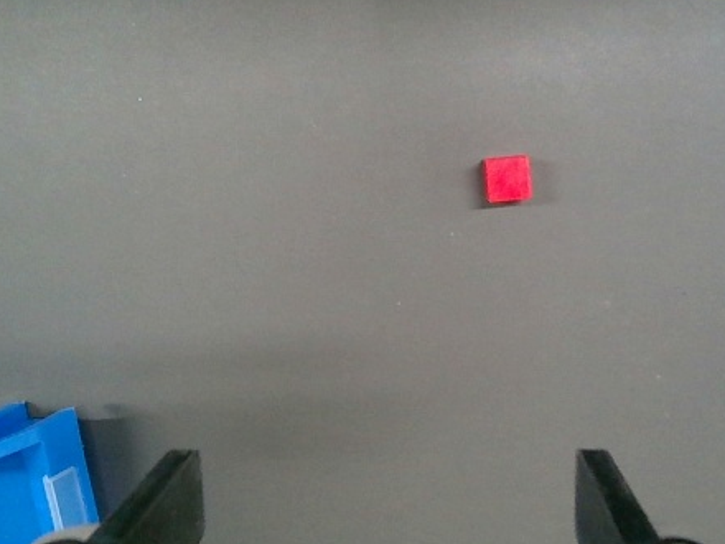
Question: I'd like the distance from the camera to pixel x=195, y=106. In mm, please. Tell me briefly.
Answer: I'd say 575mm.

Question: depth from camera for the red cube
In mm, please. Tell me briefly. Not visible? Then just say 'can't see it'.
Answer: Estimated at 536mm.

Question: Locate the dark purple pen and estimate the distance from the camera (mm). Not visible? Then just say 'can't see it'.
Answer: can't see it

